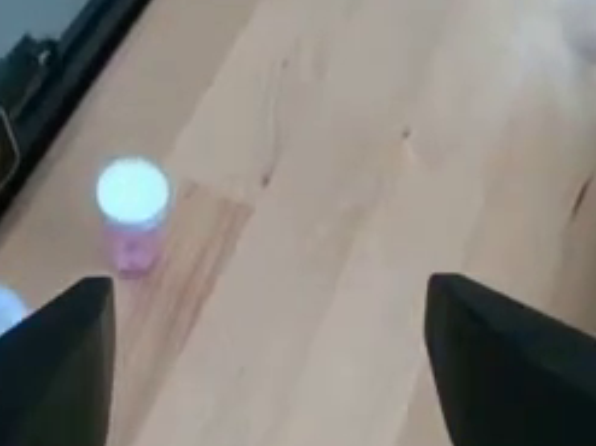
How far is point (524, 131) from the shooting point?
40.4cm

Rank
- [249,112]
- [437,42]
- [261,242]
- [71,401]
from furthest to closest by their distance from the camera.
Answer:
1. [437,42]
2. [249,112]
3. [261,242]
4. [71,401]

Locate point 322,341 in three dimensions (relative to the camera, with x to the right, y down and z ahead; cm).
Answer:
(0.9, 4.9, 33.8)

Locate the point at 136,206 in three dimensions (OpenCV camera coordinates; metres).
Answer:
(-0.059, -0.006, 0.281)

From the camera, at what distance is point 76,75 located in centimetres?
37.1

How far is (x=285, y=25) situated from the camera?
0.407 meters

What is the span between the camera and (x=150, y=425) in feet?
1.018

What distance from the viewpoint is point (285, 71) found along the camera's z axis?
1.296 feet

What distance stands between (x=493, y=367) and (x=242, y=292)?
250 millimetres

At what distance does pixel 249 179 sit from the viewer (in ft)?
1.197

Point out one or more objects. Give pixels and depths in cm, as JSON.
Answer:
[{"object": "pink bottle", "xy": [131, 213], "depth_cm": 28.0}]

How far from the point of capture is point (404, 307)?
0.352 metres

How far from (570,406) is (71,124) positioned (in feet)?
1.045

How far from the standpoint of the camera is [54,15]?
1303 millimetres

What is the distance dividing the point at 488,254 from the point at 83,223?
18.4 centimetres

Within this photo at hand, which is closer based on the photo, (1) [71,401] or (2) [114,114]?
(1) [71,401]

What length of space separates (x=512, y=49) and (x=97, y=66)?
0.716 feet

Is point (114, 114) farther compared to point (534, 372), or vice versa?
point (114, 114)
